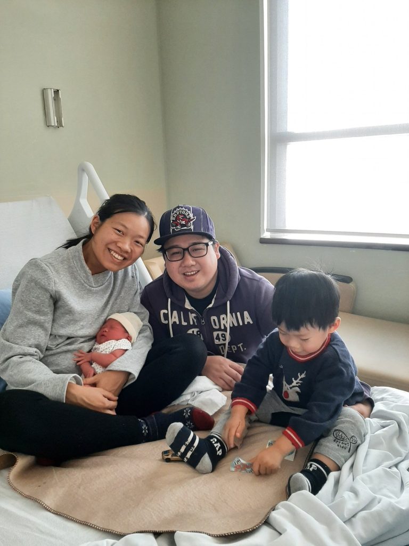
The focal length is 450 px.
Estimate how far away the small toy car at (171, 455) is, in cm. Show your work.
Edges: (162, 459), (181, 459)
Actual size ~ 4.8 cm
Size in the image = 181 - 162 = 19 px
Depth = focal length * actual size / size in the image = 450 * 4.8 / 19 = 113.7 cm
